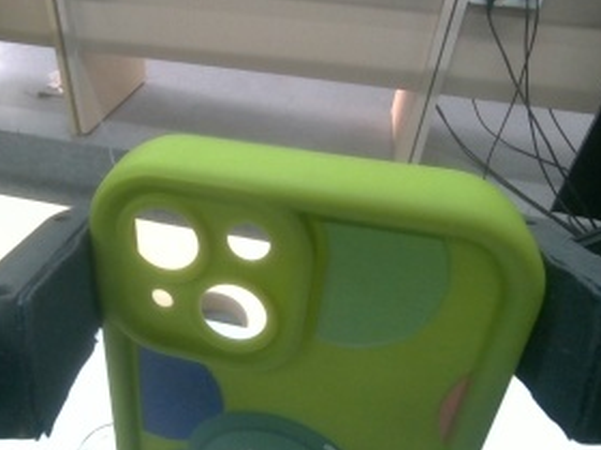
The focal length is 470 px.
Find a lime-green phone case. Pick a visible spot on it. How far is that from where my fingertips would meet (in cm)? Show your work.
Where the fingertips would meet: at (279, 234), depth ≈ 11.2 cm
Lime-green phone case: at (316, 335), depth ≈ 8.4 cm
Forward = object depth − fingertip depth = 8.4 − 11.2 = -2.8 cm
Right of the fingertips ≈ 0.4 cm
Down from the fingertips ≈ 1.6 cm
Straight-line distance = √(forward² + right² + down²) = √((-2.8)² + 0.4² + 1.6²) = 3.2 cm
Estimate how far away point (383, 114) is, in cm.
202.9
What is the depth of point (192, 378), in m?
0.093
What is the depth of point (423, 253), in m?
0.076
